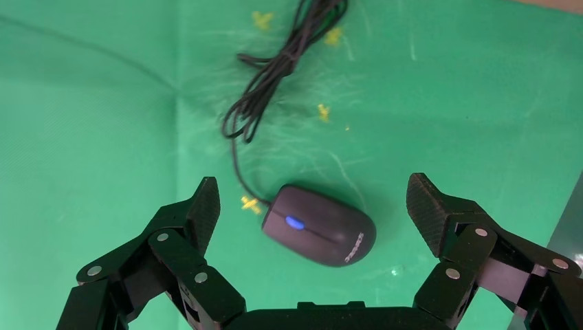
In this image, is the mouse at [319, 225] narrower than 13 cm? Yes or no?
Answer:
yes
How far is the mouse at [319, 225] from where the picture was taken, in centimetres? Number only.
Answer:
26.5
